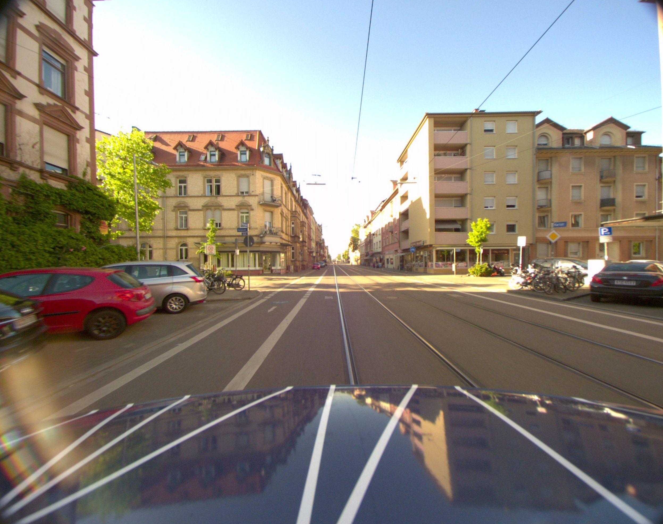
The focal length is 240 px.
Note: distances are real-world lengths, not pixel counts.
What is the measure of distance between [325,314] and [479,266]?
847 inches

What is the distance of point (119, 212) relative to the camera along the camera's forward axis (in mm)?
15407

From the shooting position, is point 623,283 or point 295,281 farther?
point 295,281

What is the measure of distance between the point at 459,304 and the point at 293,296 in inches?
280

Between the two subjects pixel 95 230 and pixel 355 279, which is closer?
pixel 95 230

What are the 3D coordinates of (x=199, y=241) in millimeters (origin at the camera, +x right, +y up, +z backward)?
(-14995, 2315, -27730)

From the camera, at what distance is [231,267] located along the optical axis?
27.7m

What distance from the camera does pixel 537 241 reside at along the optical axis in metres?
27.2

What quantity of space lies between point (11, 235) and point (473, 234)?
29.0 m

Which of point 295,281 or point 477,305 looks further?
point 295,281

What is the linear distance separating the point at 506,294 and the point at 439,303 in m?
5.07

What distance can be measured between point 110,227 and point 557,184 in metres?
41.9

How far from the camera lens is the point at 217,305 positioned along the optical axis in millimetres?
9726

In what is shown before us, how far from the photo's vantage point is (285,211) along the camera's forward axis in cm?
3304

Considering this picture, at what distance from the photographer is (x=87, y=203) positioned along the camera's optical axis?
39.4ft

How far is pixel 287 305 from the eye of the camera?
951 cm

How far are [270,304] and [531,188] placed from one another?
31.0m

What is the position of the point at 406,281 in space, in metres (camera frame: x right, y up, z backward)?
(5.94, -1.55, -19.13)

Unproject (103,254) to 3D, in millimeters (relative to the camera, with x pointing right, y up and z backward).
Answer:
(-10140, 323, -10870)

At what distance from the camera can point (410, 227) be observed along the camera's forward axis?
33.4 metres

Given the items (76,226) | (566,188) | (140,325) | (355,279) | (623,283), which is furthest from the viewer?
(566,188)

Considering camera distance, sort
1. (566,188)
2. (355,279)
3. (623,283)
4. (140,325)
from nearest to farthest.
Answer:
(140,325), (623,283), (355,279), (566,188)

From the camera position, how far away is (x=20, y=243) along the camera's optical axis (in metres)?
7.85
